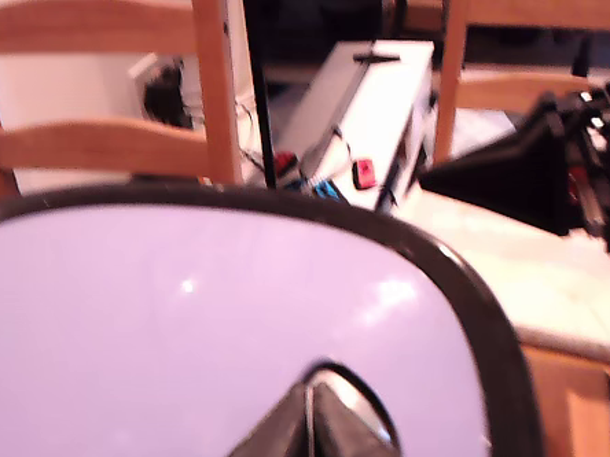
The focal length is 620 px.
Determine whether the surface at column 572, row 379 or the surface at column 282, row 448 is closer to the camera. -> The surface at column 282, row 448
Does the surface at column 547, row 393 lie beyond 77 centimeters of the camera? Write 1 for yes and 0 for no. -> 0
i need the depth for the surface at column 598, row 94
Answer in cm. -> 36.2 centimeters
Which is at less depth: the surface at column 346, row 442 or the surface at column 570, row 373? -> The surface at column 346, row 442
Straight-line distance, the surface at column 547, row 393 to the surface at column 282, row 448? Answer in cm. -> 36.6 centimeters
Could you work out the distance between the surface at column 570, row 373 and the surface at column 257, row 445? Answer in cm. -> 38.6 centimeters
